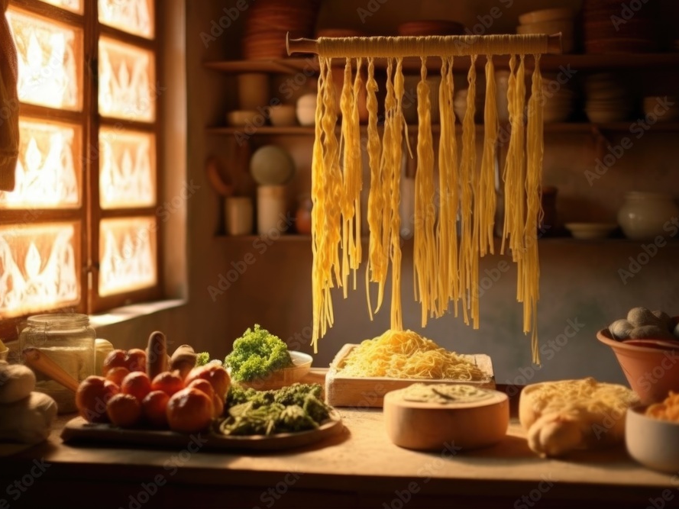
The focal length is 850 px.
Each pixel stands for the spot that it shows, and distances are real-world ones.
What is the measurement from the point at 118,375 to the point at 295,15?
2.67 m

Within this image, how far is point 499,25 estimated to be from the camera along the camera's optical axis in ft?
15.2

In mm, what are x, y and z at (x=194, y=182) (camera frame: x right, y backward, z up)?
(-766, -4466, 383)

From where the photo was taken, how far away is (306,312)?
4.97 m

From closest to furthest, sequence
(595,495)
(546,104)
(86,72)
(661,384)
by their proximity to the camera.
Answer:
(595,495) < (661,384) < (86,72) < (546,104)

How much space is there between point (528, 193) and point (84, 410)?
140 centimetres

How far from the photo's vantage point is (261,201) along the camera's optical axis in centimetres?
477

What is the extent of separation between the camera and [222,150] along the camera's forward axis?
4.81 metres

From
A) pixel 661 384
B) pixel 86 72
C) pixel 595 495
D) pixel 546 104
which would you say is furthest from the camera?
pixel 546 104

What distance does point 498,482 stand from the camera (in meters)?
1.90

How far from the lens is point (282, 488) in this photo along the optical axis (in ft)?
6.42

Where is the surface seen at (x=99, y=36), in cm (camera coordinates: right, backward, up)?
(-106, -374, 97)

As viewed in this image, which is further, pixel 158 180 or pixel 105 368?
pixel 158 180

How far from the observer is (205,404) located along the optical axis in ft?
6.95

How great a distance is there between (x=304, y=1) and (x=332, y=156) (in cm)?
209

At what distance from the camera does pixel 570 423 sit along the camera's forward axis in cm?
203

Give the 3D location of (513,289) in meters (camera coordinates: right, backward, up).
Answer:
(0.97, -4.75, -0.20)

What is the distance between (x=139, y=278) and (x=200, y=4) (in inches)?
59.0

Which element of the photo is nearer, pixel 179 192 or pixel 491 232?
pixel 491 232

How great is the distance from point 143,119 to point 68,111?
2.41ft

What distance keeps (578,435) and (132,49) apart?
2949mm

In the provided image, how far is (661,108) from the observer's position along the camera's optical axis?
13.9ft

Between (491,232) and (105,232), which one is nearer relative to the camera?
(491,232)
